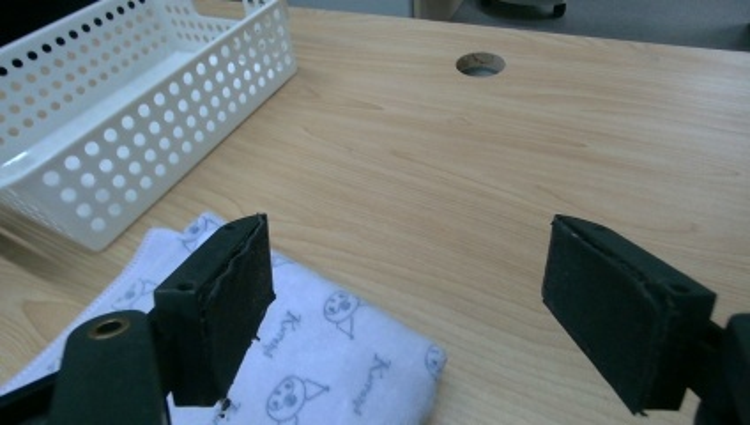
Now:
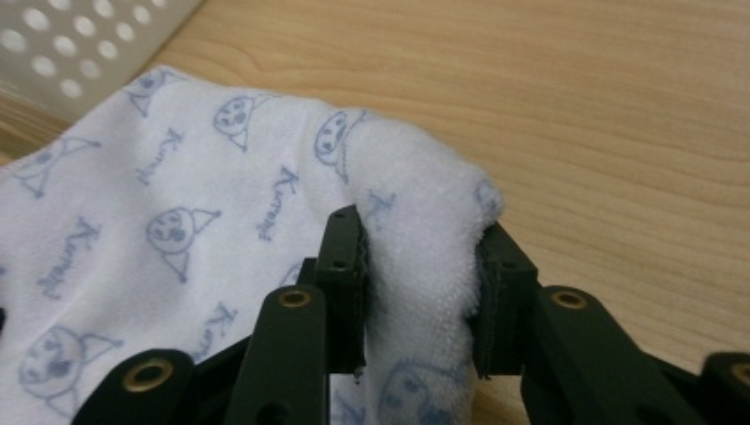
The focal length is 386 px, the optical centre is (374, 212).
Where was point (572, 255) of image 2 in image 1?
[446, 373]
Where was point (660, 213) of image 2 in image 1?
[501, 346]
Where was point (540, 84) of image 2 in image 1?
[437, 250]
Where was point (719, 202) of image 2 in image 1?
[533, 340]
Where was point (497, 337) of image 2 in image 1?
on the gripper
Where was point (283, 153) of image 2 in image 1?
hidden
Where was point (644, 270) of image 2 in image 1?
[488, 384]
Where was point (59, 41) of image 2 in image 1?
[99, 193]
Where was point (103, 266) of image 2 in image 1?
hidden
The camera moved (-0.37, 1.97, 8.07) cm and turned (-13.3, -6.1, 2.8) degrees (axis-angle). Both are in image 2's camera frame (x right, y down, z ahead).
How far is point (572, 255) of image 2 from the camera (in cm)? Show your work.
In image 1: (446, 373)
Lens distortion: small
Corrected for the turn = (446, 373) rotated by (13.3, 6.1, -2.8) degrees = (489, 274)
Disparity in x = 489 − 572 = -83 px
Pixels from centre = 489 − 374 = 115 px
Depth = (focal length × move right − pixels from centre × move ahead) ÷ disparity = (386 × (-0.37) − 115 × 8.07) ÷ (-83) = (-142.82 − 928.05) ÷ (-83) = -1070.87 ÷ (-83) = 12.9 cm
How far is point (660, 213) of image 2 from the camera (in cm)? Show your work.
In image 1: (501, 346)
Lens distortion: small
Corrected for the turn = (501, 346) rotated by (13.3, 6.1, -2.8) degrees = (545, 248)
Disparity in x = 545 − 660 = -115 px
Pixels from centre = 545 − 374 = 171 px
Depth = (focal length × move right − pixels from centre × move ahead) ÷ disparity = (386 × (-0.37) − 171 × 8.07) ÷ (-115) = (-142.82 − 1379.97) ÷ (-115) = -1522.79 ÷ (-115) = 13.2 cm
